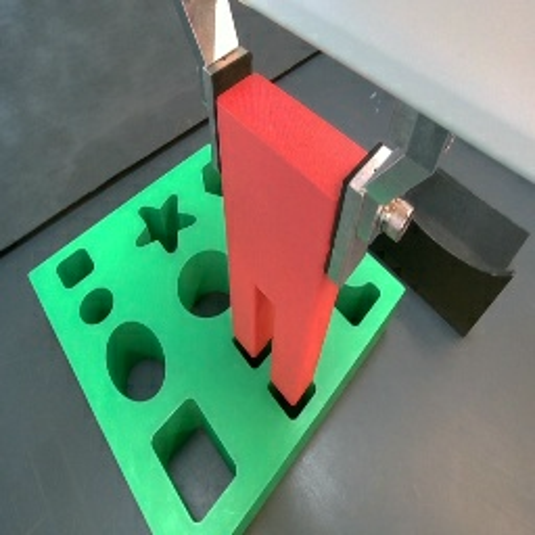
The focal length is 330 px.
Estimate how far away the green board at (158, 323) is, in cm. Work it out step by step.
Physical size ≈ 24.4 cm
Edges: (57, 253), (311, 429)
Size in the image = √((311 - 57)² + (429 - 253)²) = 309 px
Distance = focal length · physical size / size in the image = 330 · 24.4 / 309 = 26.1 cm
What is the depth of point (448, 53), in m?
0.062
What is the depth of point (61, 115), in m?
0.362
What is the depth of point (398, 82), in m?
0.071
